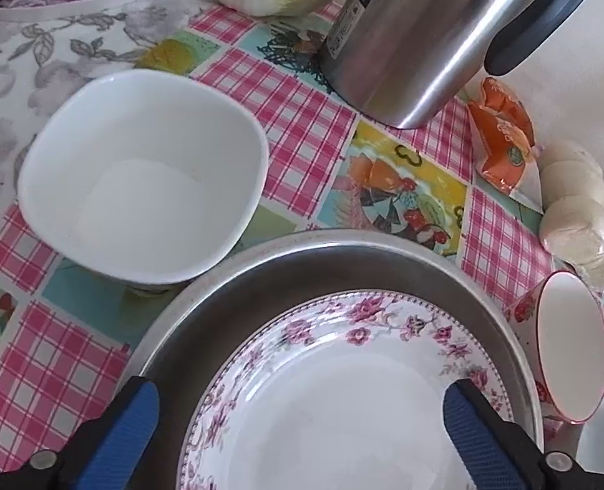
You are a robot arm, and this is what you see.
[request] What is the depth value of point (589, 365) in cm? No need to be exact. Use a full sentence.
[reply] In camera coordinates, point (589, 365) has a depth of 23cm.
[request] How far does the camera sit from point (253, 397) in cm? No need to be exact. Use a full sentence.
[reply] From the viewpoint of this photo, point (253, 397) is 16cm away.
[request] Of the two, point (156, 250) and point (508, 100), which is closest to the camera? Use a full sentence.
[reply] When point (156, 250) and point (508, 100) are compared by distance to the camera, the closer is point (156, 250).
[request] Estimate how far from the lens point (362, 394) is. Report lengths in cm. No need to be exact. Use a full sentence.
[reply] The distance from the camera to point (362, 394) is 18cm.
[request] is point (156, 484) further away than 5cm from cam
[reply] yes
[request] Point (170, 132) — depth in cm? No need to be exact. Use a full sentence.
[reply] The distance from the camera to point (170, 132) is 20cm.
[request] Say how far point (508, 100) is from point (589, 365). Report lengths in cm. No need to be exact. Use a full sentence.
[reply] The distance of point (508, 100) from point (589, 365) is about 27cm.
[request] How distant is point (253, 397) from point (362, 394) in cm? No need to be exact. Use a full sentence.
[reply] Point (362, 394) and point (253, 397) are 6cm apart.
